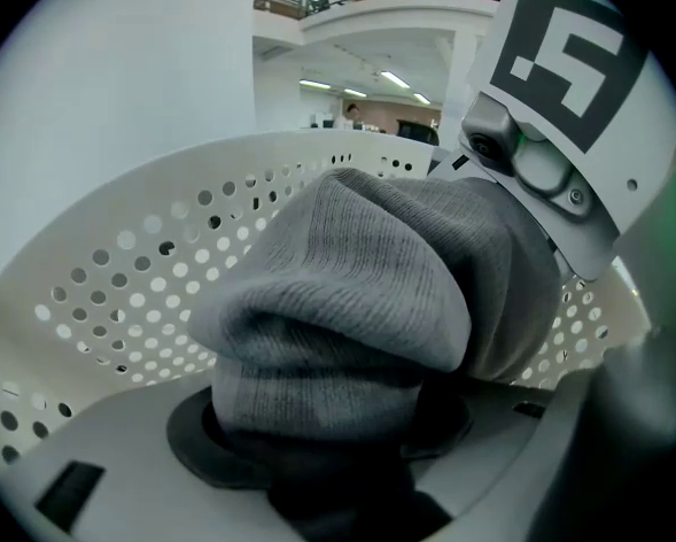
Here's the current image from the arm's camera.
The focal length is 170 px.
What is the depth value of the point at [280, 114]? (Unit: inches) Leave out the unit. Answer: 127.5
In terms of distance to the camera, which is greater: the point at [210, 137] or the point at [402, 131]? Answer: point at [402, 131]
Please verify whether the lens is less than 20 inches from the point at [235, 131]. Return a boolean. Answer: False
Does the point at [251, 124] lie beyond 18 inches of the camera? Return a boolean. Answer: True
The point at [245, 129] — depth? (Unit: inches) Leave out the unit. Answer: 34.0
